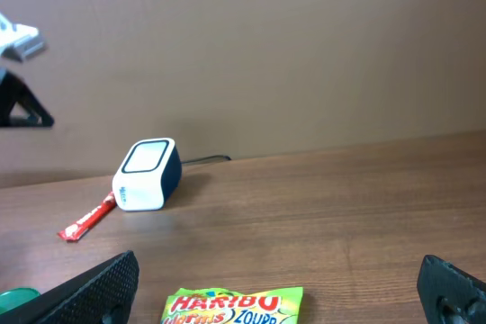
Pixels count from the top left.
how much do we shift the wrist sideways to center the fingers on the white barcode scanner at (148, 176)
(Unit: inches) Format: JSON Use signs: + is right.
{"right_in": -8.5}
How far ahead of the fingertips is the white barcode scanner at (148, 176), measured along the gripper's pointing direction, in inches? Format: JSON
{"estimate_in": 13.9}
